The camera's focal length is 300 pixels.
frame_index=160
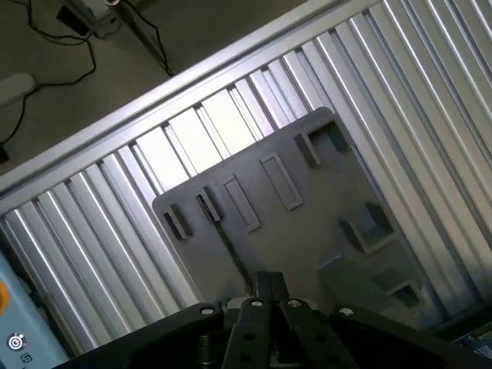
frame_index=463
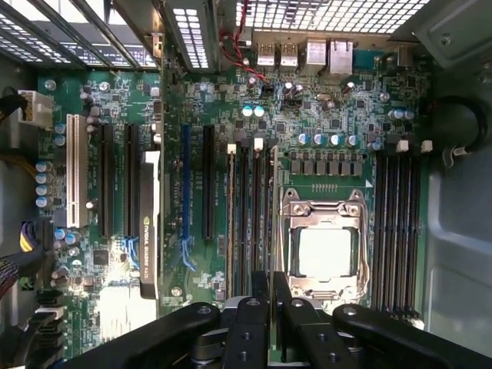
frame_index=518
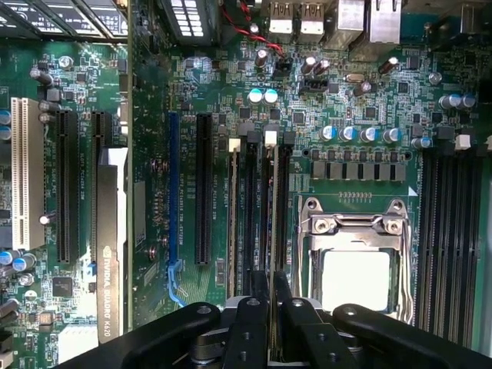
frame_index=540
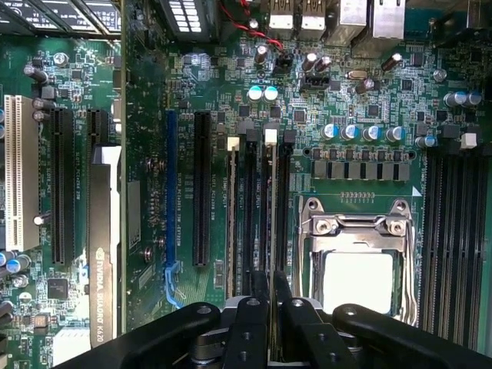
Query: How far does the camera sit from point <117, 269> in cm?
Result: 11.5 centimeters
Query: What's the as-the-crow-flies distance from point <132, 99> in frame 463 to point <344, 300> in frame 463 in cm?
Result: 24.0 centimeters
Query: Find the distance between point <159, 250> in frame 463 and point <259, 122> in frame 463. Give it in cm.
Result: 13.0 centimeters
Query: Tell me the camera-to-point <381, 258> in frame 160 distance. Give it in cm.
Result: 30.8 centimeters
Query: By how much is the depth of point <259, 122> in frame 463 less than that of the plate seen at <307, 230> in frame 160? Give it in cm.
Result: 6.1 centimeters
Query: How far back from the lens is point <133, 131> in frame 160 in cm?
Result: 31.6 centimeters
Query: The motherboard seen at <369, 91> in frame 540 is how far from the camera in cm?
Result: 18.5 centimeters
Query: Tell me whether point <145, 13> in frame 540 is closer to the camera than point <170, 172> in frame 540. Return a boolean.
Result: True
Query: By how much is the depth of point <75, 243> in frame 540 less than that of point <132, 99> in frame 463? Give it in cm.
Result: 6.0 centimeters
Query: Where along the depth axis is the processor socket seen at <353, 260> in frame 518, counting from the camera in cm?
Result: 18.8 centimeters
